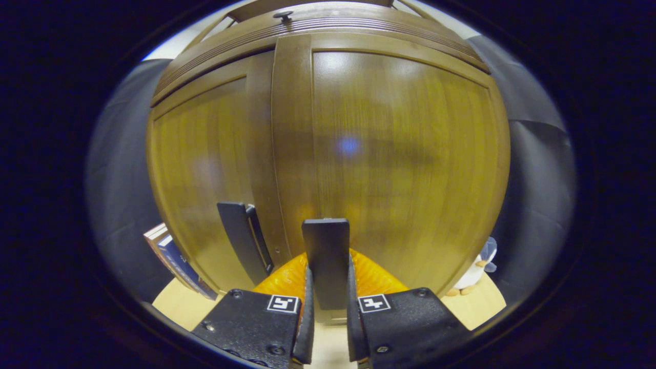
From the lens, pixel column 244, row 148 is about 0.111 meters away.
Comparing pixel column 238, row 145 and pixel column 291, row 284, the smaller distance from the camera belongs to pixel column 291, row 284.
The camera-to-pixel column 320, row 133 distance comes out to 0.107 meters.
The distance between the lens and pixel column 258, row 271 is 0.130 meters.
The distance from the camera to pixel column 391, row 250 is 0.142 meters.
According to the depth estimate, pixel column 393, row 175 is 0.116 meters from the camera.
